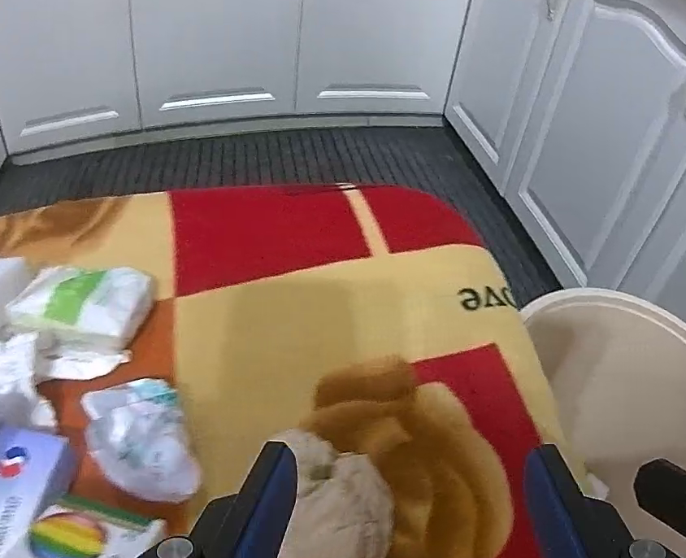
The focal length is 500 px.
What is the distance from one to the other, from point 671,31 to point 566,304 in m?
0.559

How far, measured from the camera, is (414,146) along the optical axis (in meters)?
1.458

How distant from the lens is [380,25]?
4.193 ft

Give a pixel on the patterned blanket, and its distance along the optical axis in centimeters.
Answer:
(286, 309), 28.7 centimeters

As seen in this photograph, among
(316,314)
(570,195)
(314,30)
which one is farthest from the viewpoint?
(314,30)

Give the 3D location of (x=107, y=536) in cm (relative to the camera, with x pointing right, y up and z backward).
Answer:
(-9.4, -9.4, -15.9)

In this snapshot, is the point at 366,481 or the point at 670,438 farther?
the point at 670,438

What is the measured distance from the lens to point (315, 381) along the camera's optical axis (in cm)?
25.4

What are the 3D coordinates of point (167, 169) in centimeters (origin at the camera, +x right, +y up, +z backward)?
(-48.6, 30.6, -130.6)

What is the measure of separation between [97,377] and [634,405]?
1.636ft

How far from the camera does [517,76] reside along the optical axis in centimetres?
108.2

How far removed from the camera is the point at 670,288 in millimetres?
682

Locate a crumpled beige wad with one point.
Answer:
(339, 520)

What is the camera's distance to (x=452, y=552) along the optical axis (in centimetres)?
19.3

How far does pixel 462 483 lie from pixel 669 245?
2.197ft

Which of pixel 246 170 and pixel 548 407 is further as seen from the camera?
pixel 246 170

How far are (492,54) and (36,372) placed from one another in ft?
4.144

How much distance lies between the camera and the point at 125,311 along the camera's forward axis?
25.2 cm

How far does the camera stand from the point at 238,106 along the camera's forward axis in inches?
54.37
